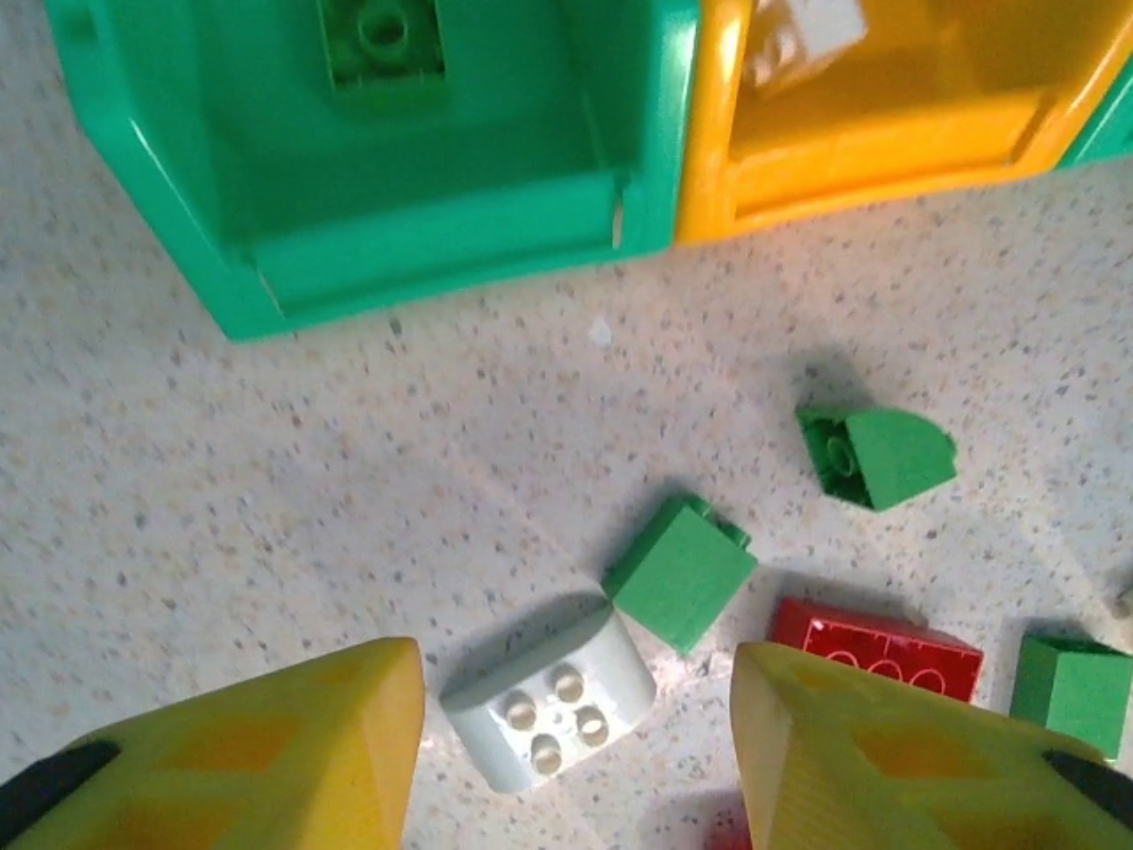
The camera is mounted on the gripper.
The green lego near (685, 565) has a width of 34 millimetres.
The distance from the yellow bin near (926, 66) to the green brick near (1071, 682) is 216 millimetres.
